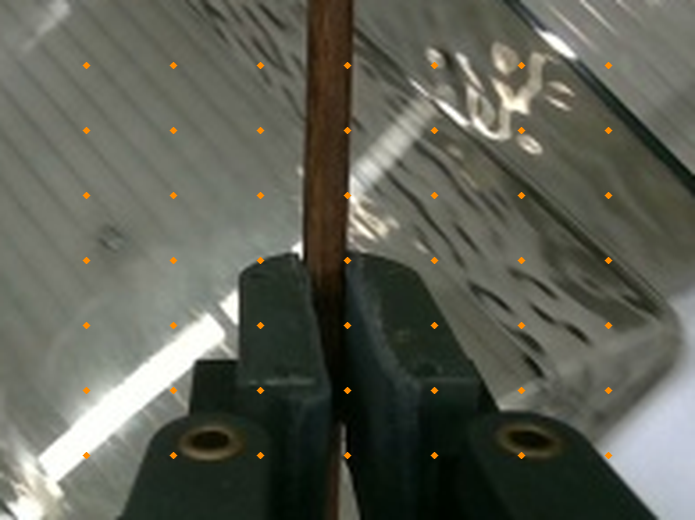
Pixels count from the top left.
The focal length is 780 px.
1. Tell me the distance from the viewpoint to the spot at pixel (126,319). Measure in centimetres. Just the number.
23.7
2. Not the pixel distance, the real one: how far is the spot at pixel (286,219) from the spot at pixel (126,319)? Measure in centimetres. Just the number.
6.0
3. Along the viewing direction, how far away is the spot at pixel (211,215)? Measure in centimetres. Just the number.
24.9
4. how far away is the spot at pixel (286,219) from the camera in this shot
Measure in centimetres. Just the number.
25.1
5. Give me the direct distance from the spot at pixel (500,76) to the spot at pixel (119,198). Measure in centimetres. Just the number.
12.4
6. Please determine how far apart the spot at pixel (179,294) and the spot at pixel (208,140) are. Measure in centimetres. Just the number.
5.4
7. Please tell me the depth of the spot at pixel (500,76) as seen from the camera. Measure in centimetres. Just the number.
21.7
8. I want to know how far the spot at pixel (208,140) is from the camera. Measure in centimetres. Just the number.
25.7
